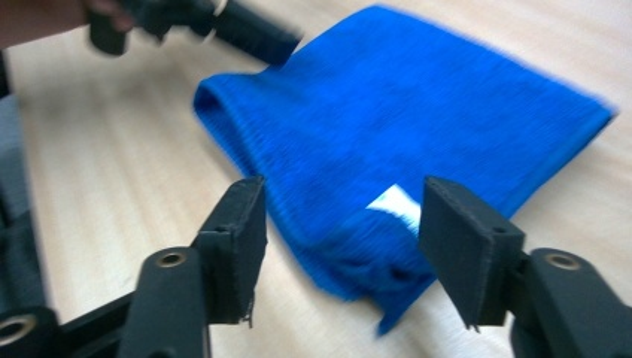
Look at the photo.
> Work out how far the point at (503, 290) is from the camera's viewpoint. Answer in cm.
~6.8 centimeters
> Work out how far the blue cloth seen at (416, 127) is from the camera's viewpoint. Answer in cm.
~16.1 centimeters
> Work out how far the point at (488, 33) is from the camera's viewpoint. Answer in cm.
~21.2 centimeters
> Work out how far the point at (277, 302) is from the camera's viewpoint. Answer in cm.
~13.7 centimeters
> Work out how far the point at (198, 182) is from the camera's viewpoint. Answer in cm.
~18.3 centimeters
